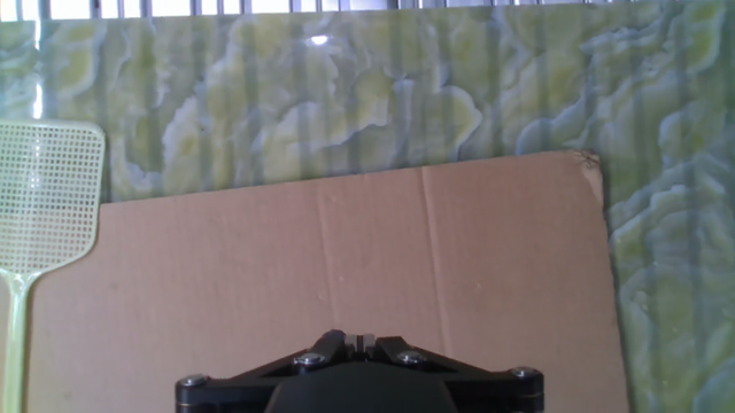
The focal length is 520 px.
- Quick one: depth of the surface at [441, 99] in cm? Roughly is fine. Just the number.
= 43
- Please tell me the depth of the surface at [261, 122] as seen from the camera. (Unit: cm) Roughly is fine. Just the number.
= 43
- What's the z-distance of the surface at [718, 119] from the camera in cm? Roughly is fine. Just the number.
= 44
